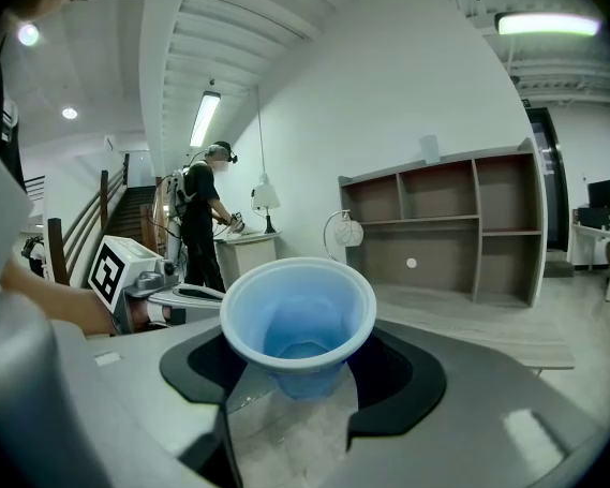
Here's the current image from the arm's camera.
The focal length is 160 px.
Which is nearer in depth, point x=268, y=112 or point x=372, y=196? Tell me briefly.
Comparing point x=268, y=112 and point x=372, y=196, the smaller distance from the camera belongs to point x=372, y=196.
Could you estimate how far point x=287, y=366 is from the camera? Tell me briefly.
Point x=287, y=366 has a depth from the camera of 5 cm.
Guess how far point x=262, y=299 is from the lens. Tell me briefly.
From the lens, point x=262, y=299 is about 10 cm away.
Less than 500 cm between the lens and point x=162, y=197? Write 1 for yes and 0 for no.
1
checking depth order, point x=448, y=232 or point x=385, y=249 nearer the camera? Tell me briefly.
Of point x=448, y=232 and point x=385, y=249, the one in front from the camera's view is point x=448, y=232.
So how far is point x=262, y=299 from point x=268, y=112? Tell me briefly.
Measured in 3D, the distance from point x=262, y=299 to point x=268, y=112 is 196 cm.
